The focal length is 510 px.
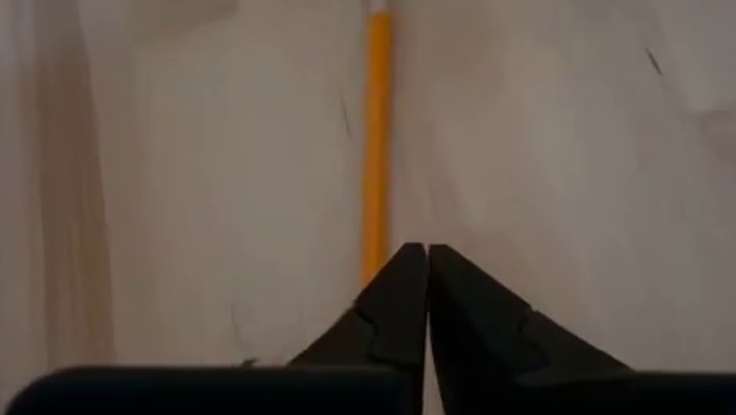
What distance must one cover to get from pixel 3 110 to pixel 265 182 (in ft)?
0.386

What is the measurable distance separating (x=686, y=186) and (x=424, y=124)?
0.080 metres

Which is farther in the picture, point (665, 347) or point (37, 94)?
point (37, 94)

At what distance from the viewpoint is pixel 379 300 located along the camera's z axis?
0.257 ft

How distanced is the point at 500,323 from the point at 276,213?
114 millimetres

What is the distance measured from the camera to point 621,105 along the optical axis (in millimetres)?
152

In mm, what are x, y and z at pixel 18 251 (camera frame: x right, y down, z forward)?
(-129, 16, 193)

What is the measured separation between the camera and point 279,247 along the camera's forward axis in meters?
0.170

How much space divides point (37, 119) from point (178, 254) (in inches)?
3.31

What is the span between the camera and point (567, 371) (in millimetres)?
58

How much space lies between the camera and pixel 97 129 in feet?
0.635

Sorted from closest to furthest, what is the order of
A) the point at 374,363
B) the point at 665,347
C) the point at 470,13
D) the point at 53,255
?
the point at 374,363 → the point at 665,347 → the point at 470,13 → the point at 53,255

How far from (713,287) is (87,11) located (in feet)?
0.787

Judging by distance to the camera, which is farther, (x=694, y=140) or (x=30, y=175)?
(x=30, y=175)

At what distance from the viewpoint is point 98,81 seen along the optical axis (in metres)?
0.197

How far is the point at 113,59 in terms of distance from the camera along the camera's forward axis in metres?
0.197

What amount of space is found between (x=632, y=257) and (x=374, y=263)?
0.247ft

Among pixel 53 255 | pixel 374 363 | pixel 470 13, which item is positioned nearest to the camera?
pixel 374 363

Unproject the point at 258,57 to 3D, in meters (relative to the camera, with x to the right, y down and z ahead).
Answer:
(-0.039, -0.054, 0.183)

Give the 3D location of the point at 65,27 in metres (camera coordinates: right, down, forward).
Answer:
(-0.121, -0.072, 0.205)

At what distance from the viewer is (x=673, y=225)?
14.4cm

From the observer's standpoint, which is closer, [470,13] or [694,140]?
[694,140]

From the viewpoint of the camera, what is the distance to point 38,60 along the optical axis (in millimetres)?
205
